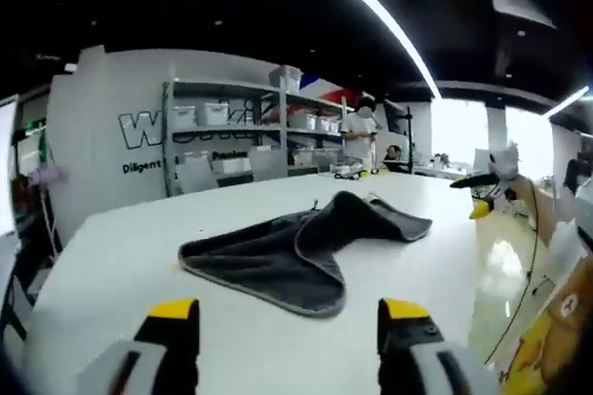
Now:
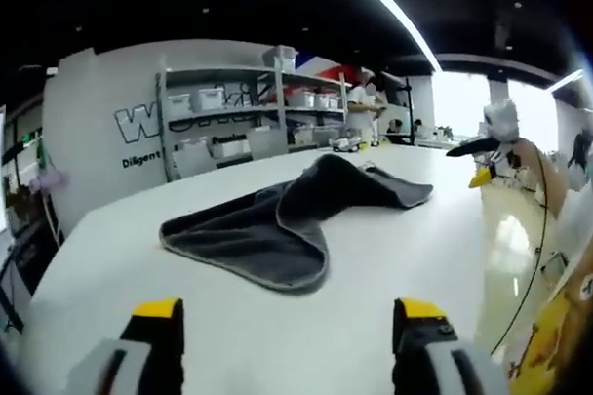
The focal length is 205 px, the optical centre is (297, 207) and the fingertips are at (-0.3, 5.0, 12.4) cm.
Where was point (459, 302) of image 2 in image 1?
[453, 321]
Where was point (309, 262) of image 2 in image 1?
[329, 291]
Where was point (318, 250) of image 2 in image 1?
[336, 280]
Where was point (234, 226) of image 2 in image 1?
[255, 254]
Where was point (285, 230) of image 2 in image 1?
[304, 260]
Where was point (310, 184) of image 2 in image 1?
[327, 220]
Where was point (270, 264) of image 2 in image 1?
[294, 292]
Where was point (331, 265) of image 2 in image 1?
[347, 294]
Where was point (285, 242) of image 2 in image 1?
[305, 272]
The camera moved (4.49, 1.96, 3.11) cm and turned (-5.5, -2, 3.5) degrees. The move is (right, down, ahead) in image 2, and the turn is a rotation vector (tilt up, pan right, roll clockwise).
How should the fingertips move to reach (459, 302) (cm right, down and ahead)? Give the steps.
Match in image 1: (453, 321)
Lens distortion: too large to triangulate
Estimated depth ≈ 14.6 cm
Right of the camera ≈ 17.1 cm
Down from the camera ≈ 10.0 cm
Offset = (right, down, depth) - fingertips = (17.1, 10.0, 14.6) - (-0.3, 5.0, 12.4) = (17.4, 5.0, 2.2) cm
Would the fingertips close on that exact spot? no
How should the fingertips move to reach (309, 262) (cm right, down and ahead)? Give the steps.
Match in image 1: (329, 291)
Lens distortion: too large to triangulate
Estimated depth ≈ 24.3 cm
Right of the camera ≈ 1.5 cm
Down from the camera ≈ 6.7 cm
Offset = (right, down, depth) - fingertips = (1.5, 6.7, 24.3) - (-0.3, 5.0, 12.4) = (1.8, 1.7, 11.9) cm
Would the fingertips close on that exact spot? no
